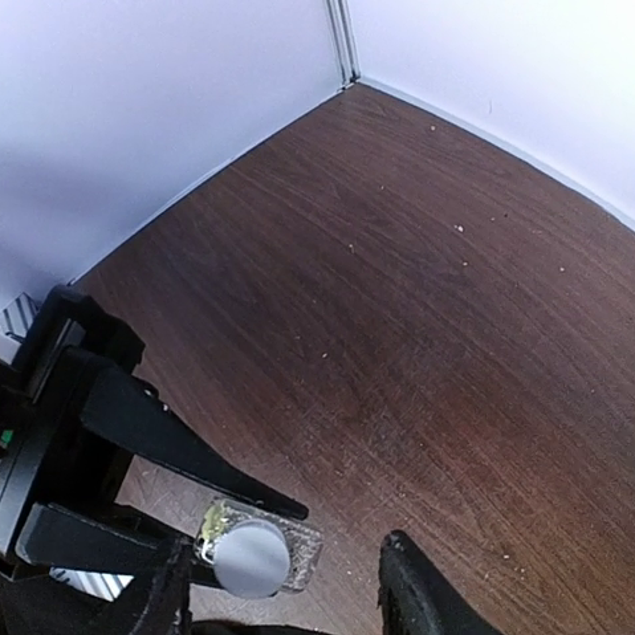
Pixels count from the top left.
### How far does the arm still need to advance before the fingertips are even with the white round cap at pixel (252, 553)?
About 1.1 centimetres

